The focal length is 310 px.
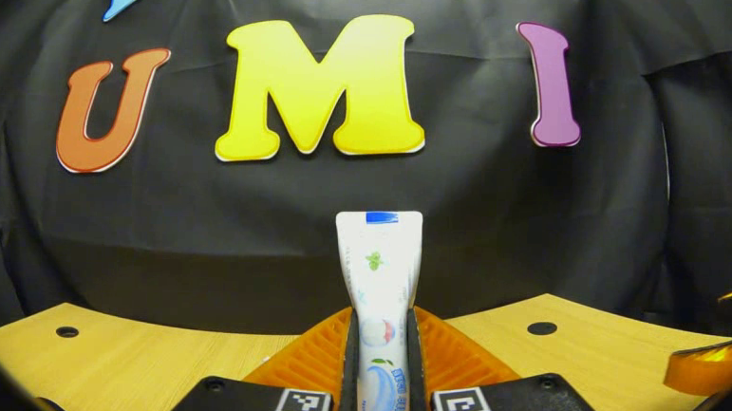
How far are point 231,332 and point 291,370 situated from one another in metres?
0.44

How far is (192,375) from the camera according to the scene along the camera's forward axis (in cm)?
28.8

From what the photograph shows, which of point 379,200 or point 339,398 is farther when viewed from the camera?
point 379,200

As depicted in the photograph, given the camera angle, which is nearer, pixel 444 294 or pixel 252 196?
pixel 252 196

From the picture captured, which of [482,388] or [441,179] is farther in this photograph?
[441,179]

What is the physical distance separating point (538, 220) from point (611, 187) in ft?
0.78

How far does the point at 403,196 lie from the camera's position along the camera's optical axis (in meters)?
0.48

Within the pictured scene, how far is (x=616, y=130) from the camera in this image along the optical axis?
508 millimetres

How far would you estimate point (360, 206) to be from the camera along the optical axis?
46.9 centimetres

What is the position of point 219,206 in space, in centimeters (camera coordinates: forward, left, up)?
(43.3, 22.7, -0.4)

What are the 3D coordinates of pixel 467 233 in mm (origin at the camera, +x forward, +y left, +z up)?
(501, -174, -55)

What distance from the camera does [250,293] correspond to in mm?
436

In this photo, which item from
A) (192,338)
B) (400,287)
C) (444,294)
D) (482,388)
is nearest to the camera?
(482,388)

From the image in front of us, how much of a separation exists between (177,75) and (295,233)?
1.293 feet

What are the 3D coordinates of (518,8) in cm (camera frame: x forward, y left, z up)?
(48.5, -34.0, 50.7)

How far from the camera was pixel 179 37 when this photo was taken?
1.402 ft

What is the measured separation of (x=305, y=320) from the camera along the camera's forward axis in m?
0.46

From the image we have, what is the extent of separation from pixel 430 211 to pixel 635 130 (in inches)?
23.31

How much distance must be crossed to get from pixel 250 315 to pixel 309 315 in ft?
0.32

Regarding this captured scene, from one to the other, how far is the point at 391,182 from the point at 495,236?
0.22 metres

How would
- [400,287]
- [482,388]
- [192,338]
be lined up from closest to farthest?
[482,388] → [400,287] → [192,338]

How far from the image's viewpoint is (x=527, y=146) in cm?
49.6

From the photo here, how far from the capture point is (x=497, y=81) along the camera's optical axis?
485 mm
